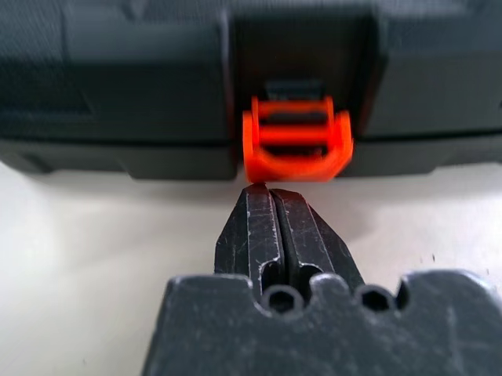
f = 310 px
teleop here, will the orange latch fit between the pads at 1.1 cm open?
No.
